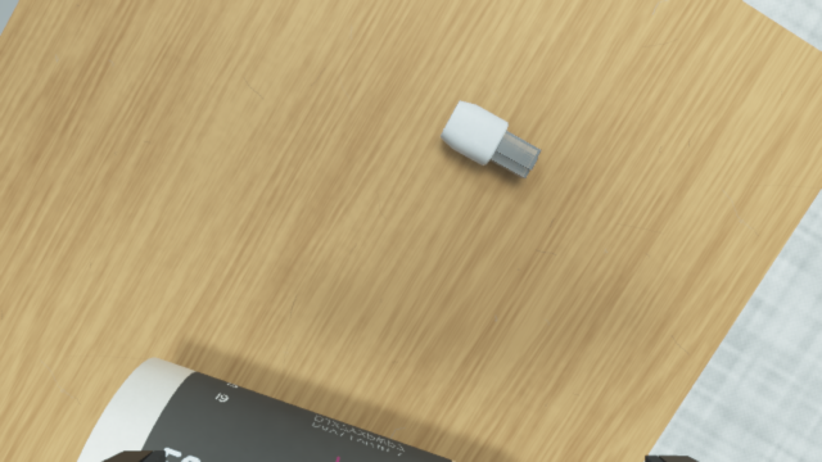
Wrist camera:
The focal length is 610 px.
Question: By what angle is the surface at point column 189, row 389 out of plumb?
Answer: 12 deg

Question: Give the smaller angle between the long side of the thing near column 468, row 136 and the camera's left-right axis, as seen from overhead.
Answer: 29 deg

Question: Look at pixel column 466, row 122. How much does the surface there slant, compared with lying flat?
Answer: 6 deg

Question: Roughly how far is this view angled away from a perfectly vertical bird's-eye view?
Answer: 5 deg

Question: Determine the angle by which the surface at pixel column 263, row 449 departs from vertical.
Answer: 37 deg

